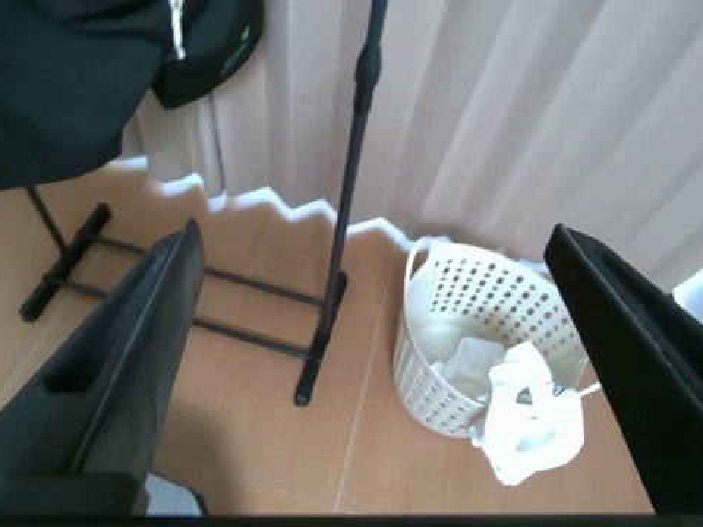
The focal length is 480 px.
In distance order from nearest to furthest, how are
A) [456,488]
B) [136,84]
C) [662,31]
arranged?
[136,84]
[662,31]
[456,488]

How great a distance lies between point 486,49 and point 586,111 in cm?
27.3

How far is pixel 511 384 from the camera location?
0.920 m

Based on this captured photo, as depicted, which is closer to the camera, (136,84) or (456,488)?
(136,84)

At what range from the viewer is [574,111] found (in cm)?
107.8

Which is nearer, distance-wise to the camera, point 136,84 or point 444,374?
point 136,84

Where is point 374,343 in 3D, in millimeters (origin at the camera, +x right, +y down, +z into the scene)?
(62, 224, 1329)

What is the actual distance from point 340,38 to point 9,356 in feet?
3.755

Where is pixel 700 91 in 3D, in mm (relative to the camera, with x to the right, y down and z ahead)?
(718, -354, 974)

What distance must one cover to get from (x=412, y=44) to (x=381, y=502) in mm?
1051

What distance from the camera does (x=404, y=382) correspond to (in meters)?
1.114

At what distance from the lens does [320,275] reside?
56.51 inches

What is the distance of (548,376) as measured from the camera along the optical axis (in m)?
0.943

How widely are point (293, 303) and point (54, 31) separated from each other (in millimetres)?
910

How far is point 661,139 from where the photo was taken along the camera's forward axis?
1086mm

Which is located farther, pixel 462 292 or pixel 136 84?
pixel 462 292

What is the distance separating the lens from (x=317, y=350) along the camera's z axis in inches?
49.51

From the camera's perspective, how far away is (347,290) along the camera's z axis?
55.87 inches

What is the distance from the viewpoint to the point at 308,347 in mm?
1295

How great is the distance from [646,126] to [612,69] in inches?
6.88

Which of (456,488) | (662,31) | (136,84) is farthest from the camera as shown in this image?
(456,488)

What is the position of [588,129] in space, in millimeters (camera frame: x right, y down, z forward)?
(552, -313, 1109)

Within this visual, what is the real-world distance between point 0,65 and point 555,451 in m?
1.048
